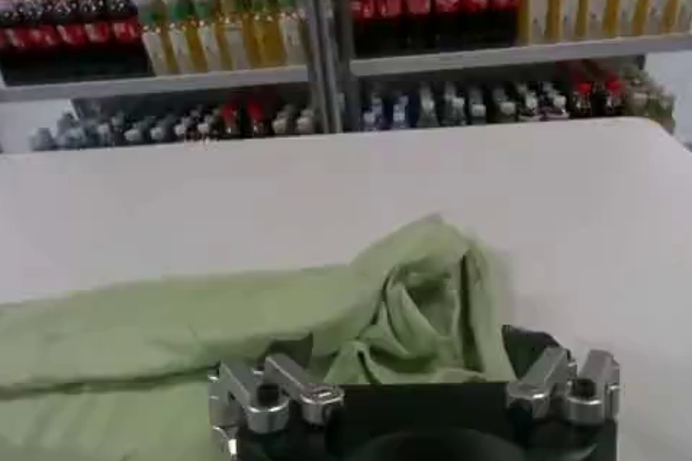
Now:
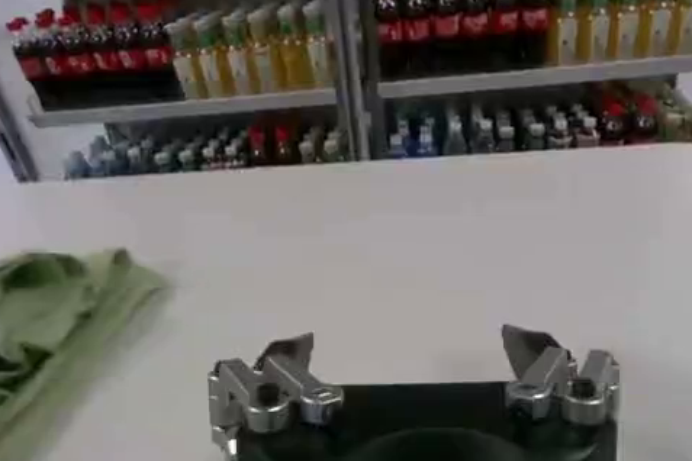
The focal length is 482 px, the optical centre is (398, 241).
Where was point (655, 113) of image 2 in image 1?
[622, 93]
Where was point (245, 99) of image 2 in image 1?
[217, 75]
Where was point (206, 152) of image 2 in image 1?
[178, 130]
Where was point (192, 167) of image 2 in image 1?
[164, 141]
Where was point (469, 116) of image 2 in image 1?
[442, 95]
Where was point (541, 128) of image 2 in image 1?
[512, 106]
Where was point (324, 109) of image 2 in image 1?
[297, 87]
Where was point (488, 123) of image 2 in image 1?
[460, 102]
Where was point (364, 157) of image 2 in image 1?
[339, 132]
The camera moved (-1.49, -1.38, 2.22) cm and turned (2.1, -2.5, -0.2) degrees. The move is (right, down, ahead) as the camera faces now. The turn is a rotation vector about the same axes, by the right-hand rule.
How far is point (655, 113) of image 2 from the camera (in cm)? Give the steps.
Match in image 1: (622, 93)
Lens distortion: small
Corrected for the turn = (622, 93) rotated by (-2.1, 2.5, 0.2) degrees = (646, 110)
Shift in x = 646 - 655 = -9 px, too small to triangulate
Depth by eye ≈ 128.1 cm
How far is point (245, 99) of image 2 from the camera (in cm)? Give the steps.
Match in image 1: (217, 75)
Lens distortion: small
Corrected for the turn = (217, 75) rotated by (-2.1, 2.5, 0.2) degrees = (243, 96)
Shift in y = 96 - 99 = -3 px, too small to triangulate
Depth by eye ≈ 127.4 cm
